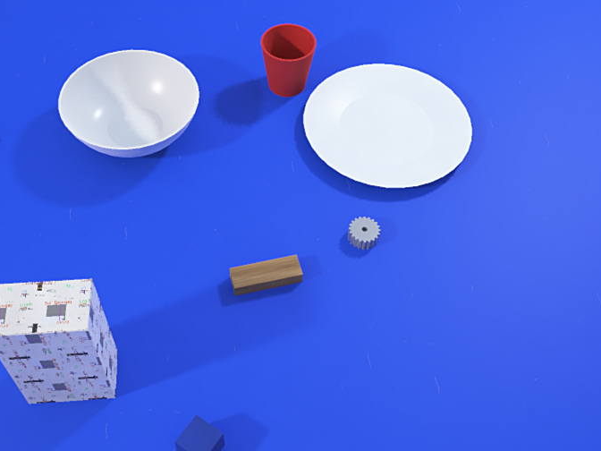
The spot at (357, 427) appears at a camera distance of 0.80 m.
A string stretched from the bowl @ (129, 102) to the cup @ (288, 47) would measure 0.24 m.
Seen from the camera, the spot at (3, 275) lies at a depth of 0.89 m.
